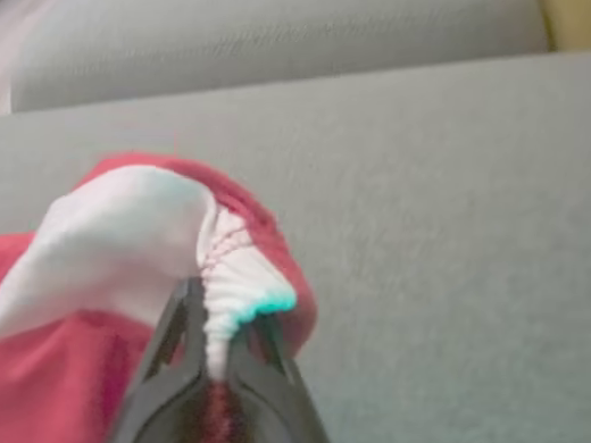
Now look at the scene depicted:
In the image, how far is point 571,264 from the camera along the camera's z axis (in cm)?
21.4

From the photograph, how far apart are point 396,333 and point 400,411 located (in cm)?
3.0

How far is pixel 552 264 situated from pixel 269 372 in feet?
0.550

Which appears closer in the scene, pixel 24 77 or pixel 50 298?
pixel 50 298

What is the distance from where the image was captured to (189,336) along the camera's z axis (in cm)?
8.4

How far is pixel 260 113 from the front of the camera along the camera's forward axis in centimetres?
33.8

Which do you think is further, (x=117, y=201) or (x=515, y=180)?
(x=515, y=180)

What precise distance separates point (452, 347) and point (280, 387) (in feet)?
0.433

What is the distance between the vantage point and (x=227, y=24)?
549 mm

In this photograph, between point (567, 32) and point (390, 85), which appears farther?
point (567, 32)

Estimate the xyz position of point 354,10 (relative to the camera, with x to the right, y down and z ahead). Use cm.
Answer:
(5.1, -19.2, 53.2)

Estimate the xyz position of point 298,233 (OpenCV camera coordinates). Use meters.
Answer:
(0.001, 0.005, 0.244)

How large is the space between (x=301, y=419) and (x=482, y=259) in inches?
6.53

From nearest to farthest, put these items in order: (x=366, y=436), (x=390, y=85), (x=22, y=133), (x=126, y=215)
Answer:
1. (x=126, y=215)
2. (x=366, y=436)
3. (x=390, y=85)
4. (x=22, y=133)

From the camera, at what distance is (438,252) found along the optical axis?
8.85 inches

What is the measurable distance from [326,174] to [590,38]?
1.171 ft

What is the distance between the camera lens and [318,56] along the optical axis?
535 millimetres

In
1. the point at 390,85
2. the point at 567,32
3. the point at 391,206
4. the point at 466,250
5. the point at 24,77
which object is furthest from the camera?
the point at 24,77

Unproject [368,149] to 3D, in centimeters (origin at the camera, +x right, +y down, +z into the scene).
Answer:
(3.5, -3.5, 28.8)

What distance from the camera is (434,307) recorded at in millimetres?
205

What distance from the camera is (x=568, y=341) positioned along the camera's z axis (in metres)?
0.190

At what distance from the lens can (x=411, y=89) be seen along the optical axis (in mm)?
336
